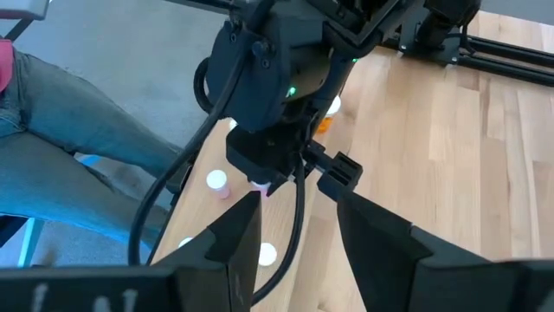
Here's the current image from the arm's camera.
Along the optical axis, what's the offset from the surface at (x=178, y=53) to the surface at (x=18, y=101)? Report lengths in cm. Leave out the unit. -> -107.4
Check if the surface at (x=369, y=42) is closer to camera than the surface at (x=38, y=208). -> Yes.
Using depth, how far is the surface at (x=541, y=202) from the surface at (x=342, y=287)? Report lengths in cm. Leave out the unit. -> 38.6
